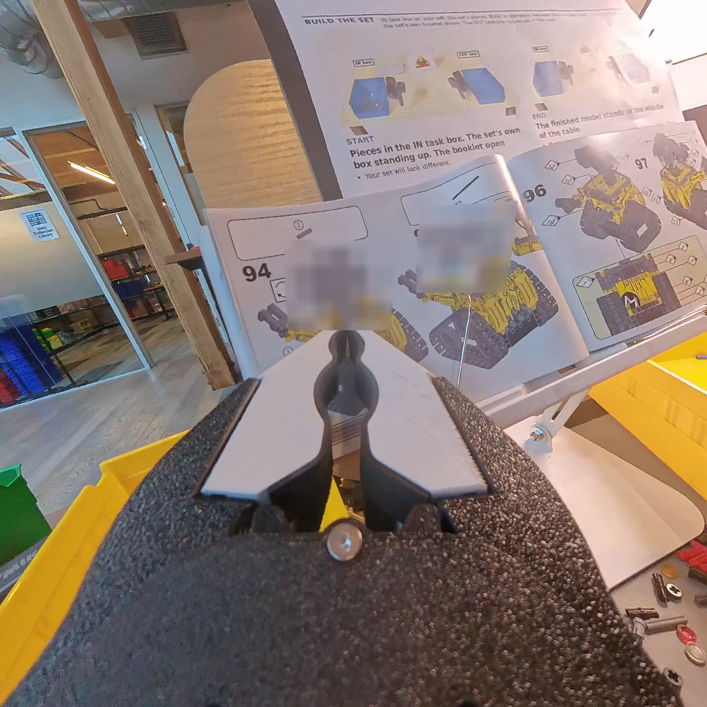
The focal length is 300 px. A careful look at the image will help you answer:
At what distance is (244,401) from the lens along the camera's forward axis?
8.7 centimetres

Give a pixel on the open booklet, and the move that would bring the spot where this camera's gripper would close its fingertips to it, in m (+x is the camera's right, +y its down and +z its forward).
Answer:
(336, 224), offset (-0.009, -0.053, 0.002)

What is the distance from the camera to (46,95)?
2495mm

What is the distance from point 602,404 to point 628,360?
245 mm

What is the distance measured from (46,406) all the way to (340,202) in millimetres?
4309

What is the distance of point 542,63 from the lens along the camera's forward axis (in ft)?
0.667

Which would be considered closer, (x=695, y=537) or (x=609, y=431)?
(x=695, y=537)

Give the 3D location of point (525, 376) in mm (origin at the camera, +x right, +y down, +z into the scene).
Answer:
(93, 12, 160)

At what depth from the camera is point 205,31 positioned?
2.656 metres

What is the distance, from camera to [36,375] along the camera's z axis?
133.89 inches

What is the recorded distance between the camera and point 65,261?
121.50 inches

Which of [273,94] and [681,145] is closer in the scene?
[273,94]

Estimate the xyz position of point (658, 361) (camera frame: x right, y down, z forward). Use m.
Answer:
(0.419, 0.010, 0.408)

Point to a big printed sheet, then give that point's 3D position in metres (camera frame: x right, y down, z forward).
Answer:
(458, 76), at (0.067, -0.175, 0.188)

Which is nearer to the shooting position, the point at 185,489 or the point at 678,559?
the point at 185,489

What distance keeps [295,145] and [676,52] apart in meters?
0.593

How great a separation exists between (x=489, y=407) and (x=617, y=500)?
0.710 feet

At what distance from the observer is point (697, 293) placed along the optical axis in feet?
0.628

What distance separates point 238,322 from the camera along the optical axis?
0.133 metres
